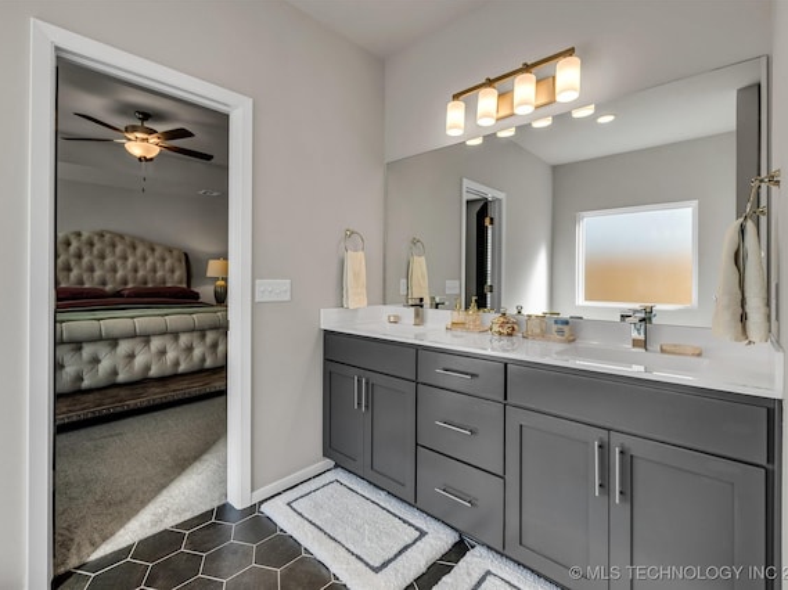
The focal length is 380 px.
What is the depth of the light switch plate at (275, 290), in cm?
206.4
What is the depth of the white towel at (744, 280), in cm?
117.8
